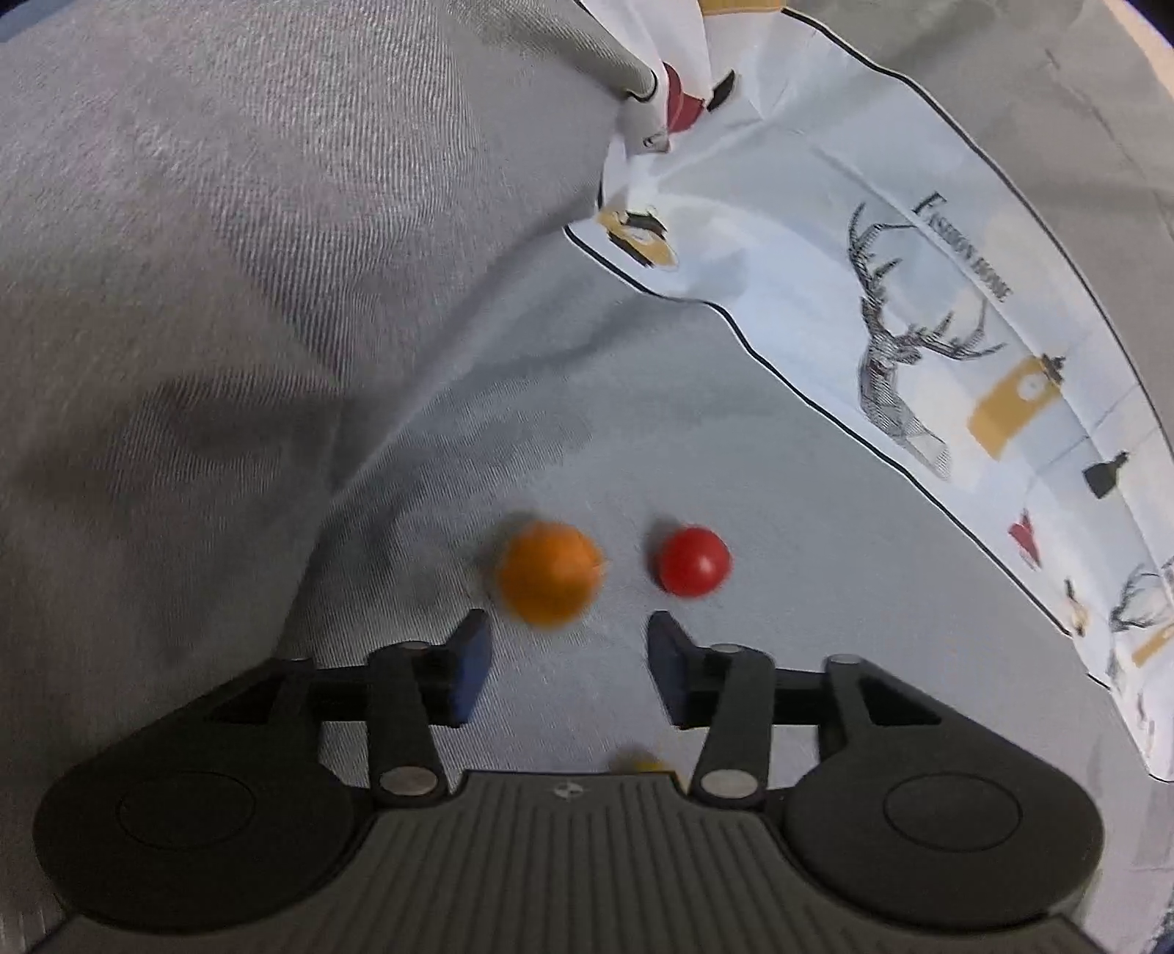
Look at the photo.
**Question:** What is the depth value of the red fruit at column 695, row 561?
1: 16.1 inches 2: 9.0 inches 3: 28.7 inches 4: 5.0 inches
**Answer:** 2

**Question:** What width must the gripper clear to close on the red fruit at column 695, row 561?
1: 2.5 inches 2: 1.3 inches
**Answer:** 2

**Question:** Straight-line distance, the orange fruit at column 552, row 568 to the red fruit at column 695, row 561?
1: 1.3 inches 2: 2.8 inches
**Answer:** 2

